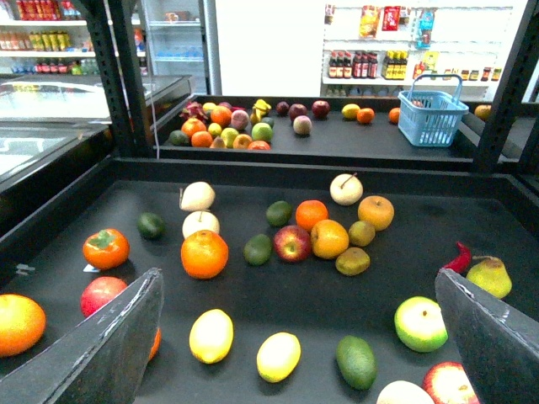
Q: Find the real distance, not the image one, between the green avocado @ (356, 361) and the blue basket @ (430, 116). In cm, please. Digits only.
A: 104.1
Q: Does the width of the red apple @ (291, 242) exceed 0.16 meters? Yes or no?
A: No
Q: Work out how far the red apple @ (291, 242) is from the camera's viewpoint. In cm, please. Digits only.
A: 70.5
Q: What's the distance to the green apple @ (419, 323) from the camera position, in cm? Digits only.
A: 52.9
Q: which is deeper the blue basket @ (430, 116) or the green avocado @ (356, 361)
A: blue basket
